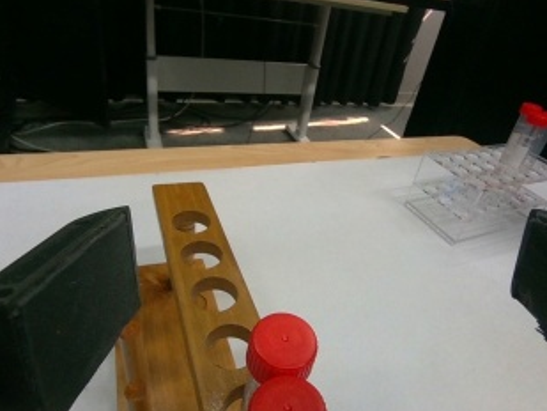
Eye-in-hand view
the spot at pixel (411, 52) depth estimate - 2617 mm
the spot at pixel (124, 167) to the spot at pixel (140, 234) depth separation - 125 mm
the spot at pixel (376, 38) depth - 2388 mm
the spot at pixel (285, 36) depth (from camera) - 2157 mm
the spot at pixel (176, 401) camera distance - 213 mm
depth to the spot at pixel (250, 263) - 335 mm
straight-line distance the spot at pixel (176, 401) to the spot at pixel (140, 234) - 169 mm
